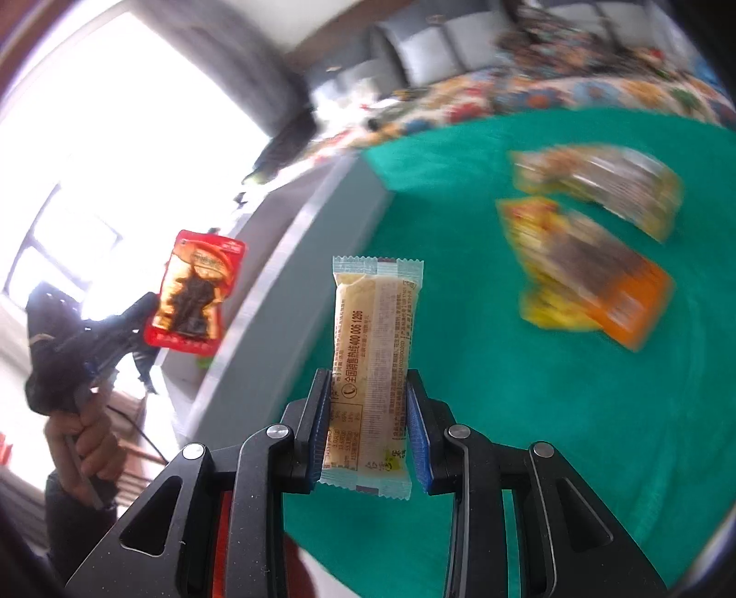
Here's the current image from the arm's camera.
> Is the flat red pouch at column 196, row 289 more than 0.39 meters from where the picture was taken?
No.
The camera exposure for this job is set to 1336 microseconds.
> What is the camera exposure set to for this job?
1336 microseconds
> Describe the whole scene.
A black two-jawed gripper holds a narrow clear-ended snack packet with printed text above a green surface, where a few more packages in yellow, orange and clear wrapping lie. On the left, a hand holds another dark gripper that has a red packet in its jaws, near a bright window. Grey cushions and a colourful patterned fabric are in the background.
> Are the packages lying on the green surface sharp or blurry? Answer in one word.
Blurry
> camera to the spot at pixel column 467, row 197 distance pls
Report lengths in metres. Roughly is fine.
0.33 meters.
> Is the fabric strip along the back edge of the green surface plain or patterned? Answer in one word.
Patterned
> Depth to the spot at pixel column 487, row 421, please. Report lengths in metres. Roughly is fine.
0.19 meters.
